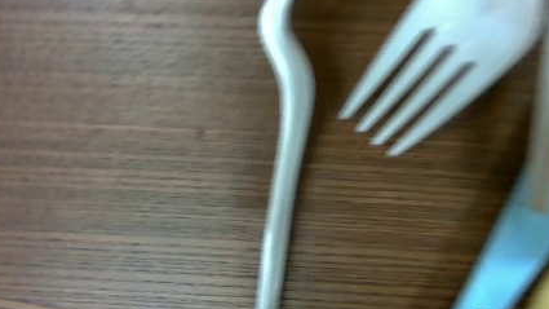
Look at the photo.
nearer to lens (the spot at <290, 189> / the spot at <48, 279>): spot at <290, 189>
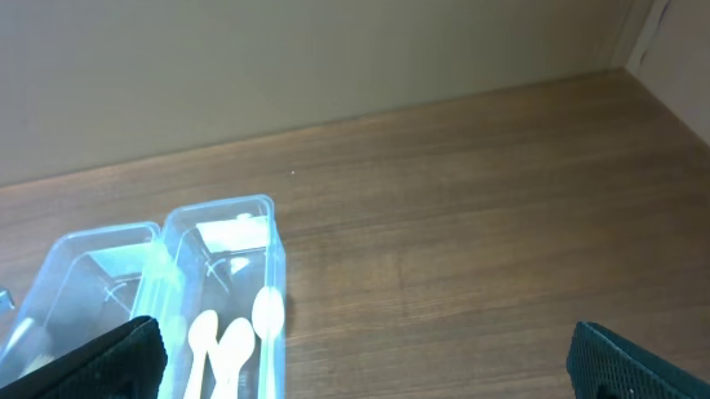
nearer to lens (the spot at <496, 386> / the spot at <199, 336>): spot at <496, 386>
